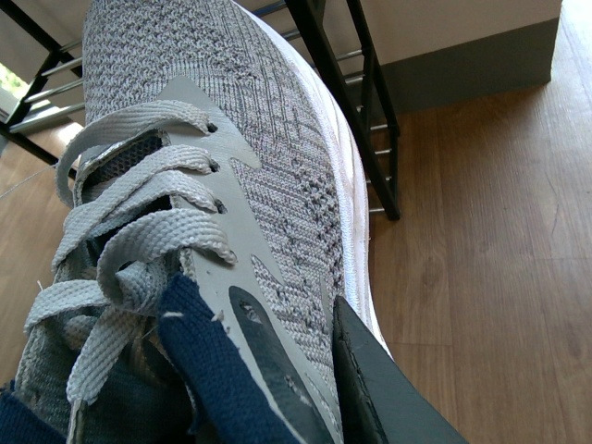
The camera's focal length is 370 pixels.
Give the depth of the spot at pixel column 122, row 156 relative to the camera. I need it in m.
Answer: Maybe 0.101 meters.
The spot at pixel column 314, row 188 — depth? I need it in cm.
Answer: Depth: 10.3 centimeters.
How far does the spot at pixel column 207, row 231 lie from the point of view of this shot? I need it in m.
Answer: Maybe 0.068 meters.
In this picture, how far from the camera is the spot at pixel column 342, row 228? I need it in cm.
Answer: It's roughly 10.7 centimeters from the lens.
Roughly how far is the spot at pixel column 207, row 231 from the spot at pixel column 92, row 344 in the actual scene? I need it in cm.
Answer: Roughly 3.6 centimeters in a straight line.
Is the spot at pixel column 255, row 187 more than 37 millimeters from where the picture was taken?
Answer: yes
